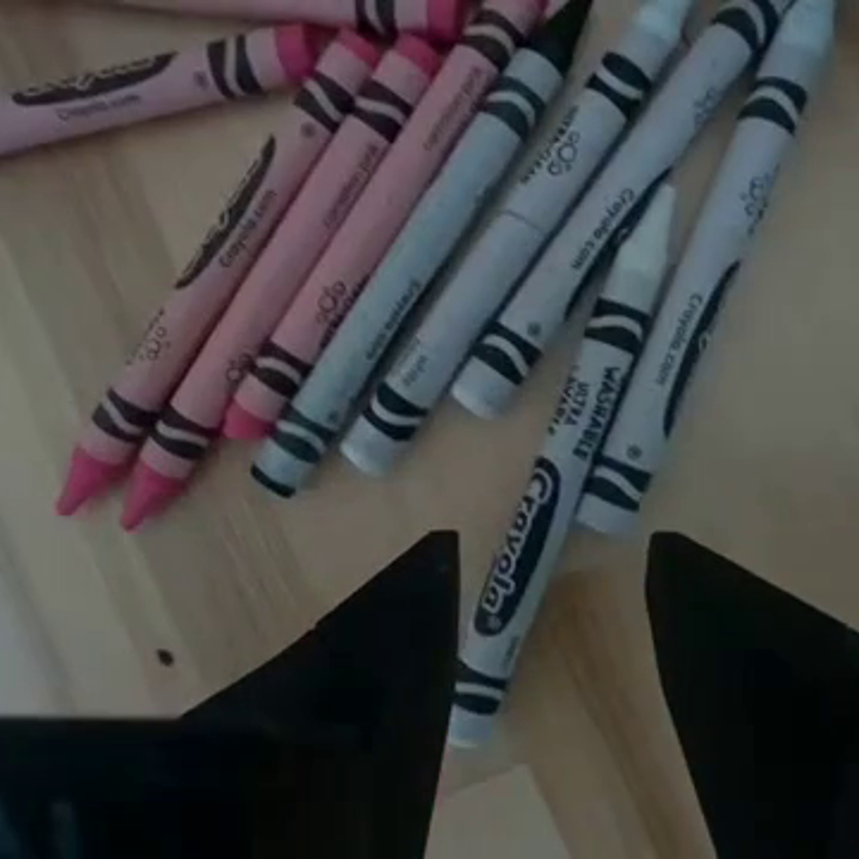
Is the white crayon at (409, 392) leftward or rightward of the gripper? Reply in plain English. The answer is left.
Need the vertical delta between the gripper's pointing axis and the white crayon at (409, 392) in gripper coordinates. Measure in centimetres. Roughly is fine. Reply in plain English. Jog 2 centimetres up.
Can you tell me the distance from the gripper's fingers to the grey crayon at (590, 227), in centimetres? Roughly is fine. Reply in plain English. roughly 5 centimetres
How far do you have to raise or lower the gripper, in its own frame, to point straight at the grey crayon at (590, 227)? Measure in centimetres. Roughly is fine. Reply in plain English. It's 4 centimetres up in the gripper's frame.
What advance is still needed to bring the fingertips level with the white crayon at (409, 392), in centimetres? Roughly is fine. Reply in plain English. 2 centimetres ahead.
